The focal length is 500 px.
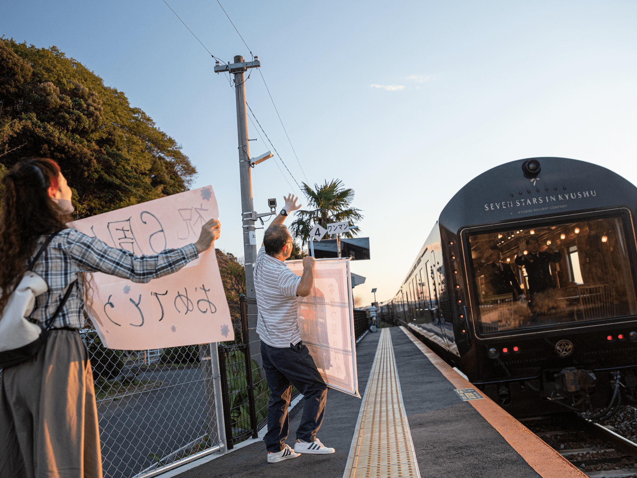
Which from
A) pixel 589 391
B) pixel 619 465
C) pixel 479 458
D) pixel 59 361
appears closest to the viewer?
pixel 59 361

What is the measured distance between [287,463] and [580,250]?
150 inches

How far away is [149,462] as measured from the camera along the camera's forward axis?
224 inches

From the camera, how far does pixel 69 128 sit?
1032 inches

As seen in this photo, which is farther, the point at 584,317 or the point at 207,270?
the point at 584,317

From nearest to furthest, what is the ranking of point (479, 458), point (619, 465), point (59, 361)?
point (59, 361)
point (479, 458)
point (619, 465)

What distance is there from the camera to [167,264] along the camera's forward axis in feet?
7.65

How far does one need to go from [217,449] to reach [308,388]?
117 cm

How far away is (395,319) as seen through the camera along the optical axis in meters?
44.5

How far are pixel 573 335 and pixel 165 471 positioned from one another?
4.17 metres

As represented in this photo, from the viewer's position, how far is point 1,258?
6.65 ft

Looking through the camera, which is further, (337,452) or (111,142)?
(111,142)

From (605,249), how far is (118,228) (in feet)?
16.0

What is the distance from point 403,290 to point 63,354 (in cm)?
2046

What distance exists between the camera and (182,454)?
15.2ft

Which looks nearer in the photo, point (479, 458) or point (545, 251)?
point (479, 458)

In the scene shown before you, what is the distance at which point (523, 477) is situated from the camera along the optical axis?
125 inches

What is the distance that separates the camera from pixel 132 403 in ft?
32.5

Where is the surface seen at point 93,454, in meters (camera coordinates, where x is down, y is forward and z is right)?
(0.92, 2.10, -0.96)

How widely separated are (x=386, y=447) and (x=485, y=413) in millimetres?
1455

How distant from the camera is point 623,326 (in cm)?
514

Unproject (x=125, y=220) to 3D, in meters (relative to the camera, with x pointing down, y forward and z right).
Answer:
(-0.12, 3.17, -1.24)

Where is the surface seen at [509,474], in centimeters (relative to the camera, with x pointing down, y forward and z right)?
(154, 326, 125)
